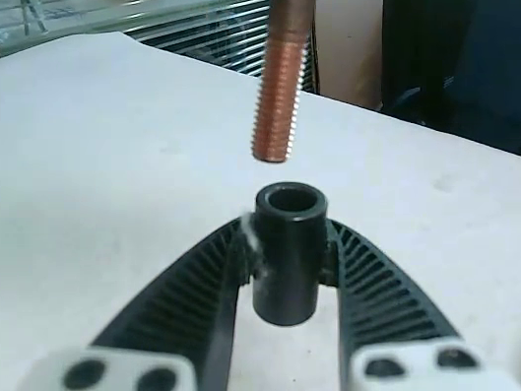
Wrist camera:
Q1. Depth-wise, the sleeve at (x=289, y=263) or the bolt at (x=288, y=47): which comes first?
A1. the bolt

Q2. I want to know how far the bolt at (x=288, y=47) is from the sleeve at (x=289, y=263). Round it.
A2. 6 cm

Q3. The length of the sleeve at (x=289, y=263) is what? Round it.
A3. 4 cm

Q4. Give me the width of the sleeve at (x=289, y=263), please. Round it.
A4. 2 cm

